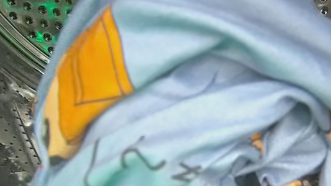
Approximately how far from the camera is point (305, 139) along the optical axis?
78 mm

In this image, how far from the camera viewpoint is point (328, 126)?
7.4 cm

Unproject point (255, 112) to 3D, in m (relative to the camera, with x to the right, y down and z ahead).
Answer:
(0.021, 0.005, 0.069)

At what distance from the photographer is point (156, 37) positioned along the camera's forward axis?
2.93 inches

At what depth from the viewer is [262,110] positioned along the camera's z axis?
0.069m

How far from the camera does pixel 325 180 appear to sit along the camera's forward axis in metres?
0.075

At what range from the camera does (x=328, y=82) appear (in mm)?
66

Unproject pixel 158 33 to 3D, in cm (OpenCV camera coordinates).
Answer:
(-0.1, -1.4, 7.4)

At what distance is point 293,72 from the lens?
0.068 metres

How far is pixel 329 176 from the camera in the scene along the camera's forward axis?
75 millimetres

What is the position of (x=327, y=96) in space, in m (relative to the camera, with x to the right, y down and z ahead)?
(0.038, 0.001, 0.067)

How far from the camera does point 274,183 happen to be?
0.081 metres
